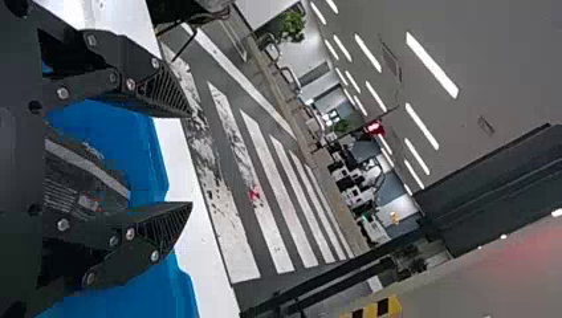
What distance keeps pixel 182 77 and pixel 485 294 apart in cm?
285.2

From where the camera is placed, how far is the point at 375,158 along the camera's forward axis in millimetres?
8486

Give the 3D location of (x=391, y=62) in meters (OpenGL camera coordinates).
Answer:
(2.058, 1.842, -5.565)

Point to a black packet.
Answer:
(85, 179)

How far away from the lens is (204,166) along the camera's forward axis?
7.313ft

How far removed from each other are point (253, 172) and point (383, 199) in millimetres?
6595

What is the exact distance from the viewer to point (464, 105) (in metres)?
3.970

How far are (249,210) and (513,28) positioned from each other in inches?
109.53

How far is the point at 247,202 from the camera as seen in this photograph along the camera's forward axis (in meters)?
2.584

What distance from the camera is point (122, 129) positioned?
314 millimetres

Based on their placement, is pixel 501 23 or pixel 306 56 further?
pixel 306 56

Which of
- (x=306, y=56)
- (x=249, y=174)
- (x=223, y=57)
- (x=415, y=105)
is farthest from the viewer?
(x=306, y=56)

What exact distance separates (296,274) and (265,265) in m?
0.584

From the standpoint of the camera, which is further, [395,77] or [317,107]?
[317,107]

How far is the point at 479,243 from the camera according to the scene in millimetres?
1314

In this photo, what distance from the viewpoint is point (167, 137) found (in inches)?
19.17

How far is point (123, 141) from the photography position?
0.309 m

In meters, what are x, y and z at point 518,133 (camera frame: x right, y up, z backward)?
(2.587, 0.273, -3.163)
